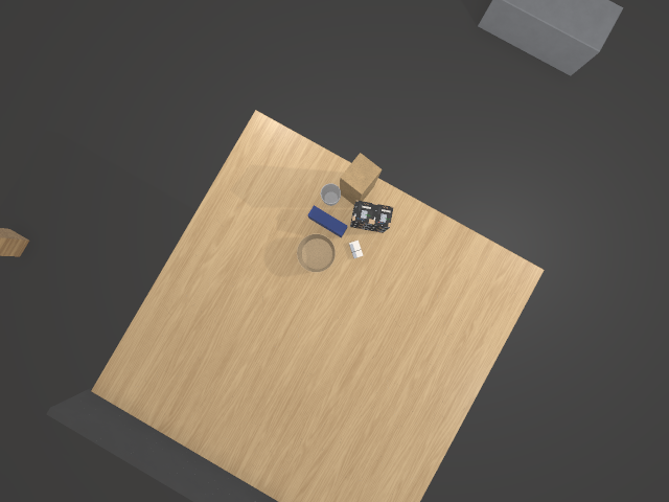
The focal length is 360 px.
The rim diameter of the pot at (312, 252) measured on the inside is 11.2 centimetres.
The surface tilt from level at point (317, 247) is 0°.
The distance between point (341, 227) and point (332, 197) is 12.3 centimetres.
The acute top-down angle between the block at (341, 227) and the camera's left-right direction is 31°.
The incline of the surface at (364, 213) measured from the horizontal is 0°.
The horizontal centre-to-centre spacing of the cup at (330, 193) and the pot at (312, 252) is 17.8 centimetres.
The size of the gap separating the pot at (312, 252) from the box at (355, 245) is 5.1 centimetres.
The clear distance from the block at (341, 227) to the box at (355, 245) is 2.9 centimetres.
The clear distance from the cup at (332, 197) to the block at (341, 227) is 2.4 centimetres.
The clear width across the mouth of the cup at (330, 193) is 5.6 centimetres.
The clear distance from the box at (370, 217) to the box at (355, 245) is 3.7 centimetres.
